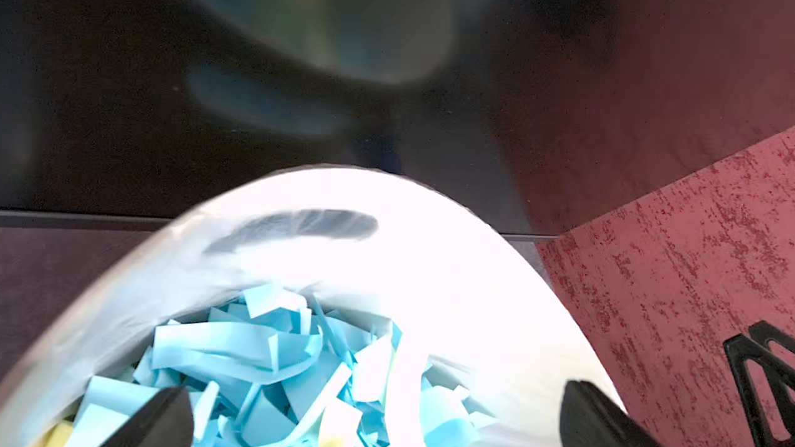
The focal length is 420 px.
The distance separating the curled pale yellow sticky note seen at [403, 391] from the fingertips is 14cm.
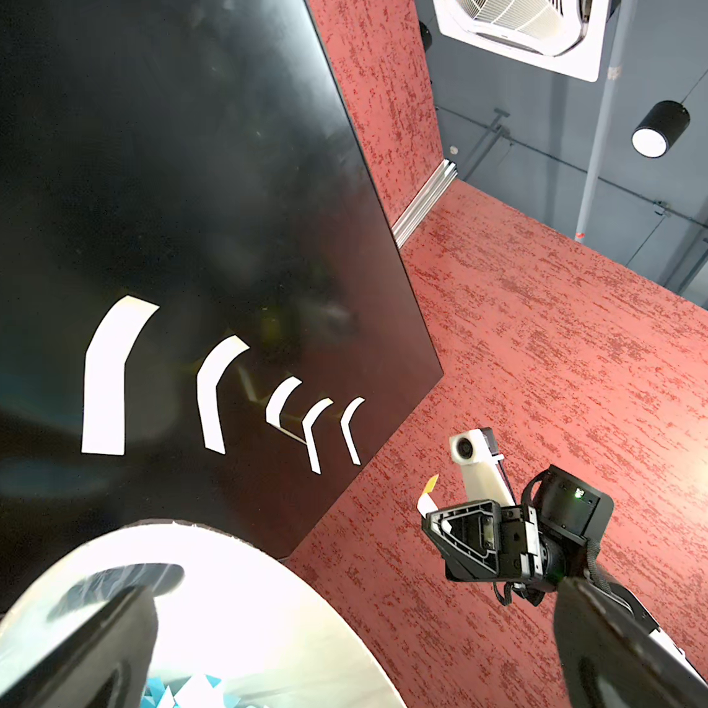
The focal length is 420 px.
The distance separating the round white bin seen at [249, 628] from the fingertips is 25cm.
